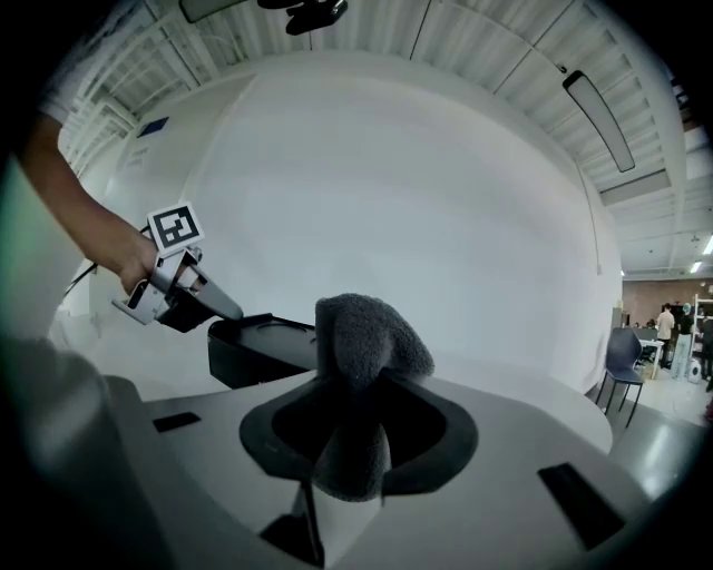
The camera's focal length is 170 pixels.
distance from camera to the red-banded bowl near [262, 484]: no red-banded bowl in view
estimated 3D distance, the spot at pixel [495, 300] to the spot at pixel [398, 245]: 0.478 m
